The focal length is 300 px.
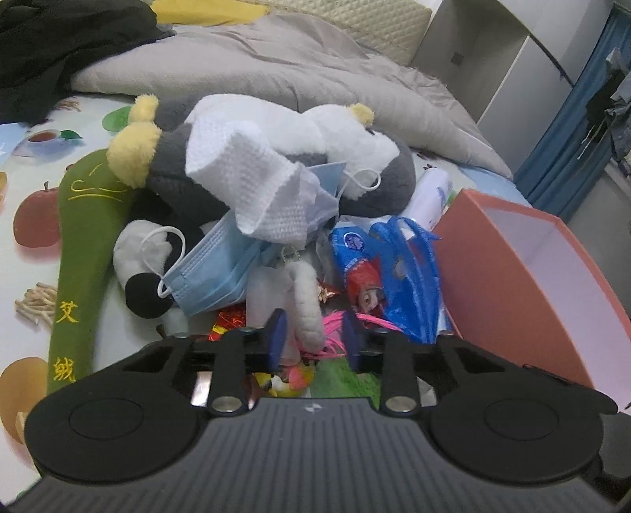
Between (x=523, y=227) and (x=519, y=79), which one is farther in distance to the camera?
(x=519, y=79)

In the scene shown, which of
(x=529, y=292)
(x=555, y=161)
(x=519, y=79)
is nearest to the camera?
(x=529, y=292)

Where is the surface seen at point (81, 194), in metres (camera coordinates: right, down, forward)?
(-0.186, -0.042, 0.178)

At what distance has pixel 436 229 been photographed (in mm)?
279

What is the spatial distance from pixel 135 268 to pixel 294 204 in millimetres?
116

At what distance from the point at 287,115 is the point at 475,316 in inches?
9.86

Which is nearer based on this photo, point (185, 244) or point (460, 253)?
point (185, 244)

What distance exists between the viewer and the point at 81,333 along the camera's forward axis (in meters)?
0.133

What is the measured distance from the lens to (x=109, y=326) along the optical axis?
6.68 inches

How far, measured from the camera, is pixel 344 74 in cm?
54.3

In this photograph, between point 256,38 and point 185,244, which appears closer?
point 185,244

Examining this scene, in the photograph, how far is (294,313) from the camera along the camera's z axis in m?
0.174

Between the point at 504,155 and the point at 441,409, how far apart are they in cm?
238.1

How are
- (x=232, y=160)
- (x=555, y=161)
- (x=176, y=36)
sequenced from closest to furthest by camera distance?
(x=232, y=160) → (x=176, y=36) → (x=555, y=161)

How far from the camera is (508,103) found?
1.468 metres

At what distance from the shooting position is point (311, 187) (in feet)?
0.697

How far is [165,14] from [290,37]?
31.86 inches

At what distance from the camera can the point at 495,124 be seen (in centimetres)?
159.4

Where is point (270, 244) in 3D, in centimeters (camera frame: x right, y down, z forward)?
(-3.3, -0.2, 22.0)

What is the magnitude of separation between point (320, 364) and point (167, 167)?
0.181 m

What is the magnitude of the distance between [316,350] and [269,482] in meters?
0.138

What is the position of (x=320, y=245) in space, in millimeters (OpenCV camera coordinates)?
(5, -2, 283)

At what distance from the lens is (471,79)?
1588 millimetres
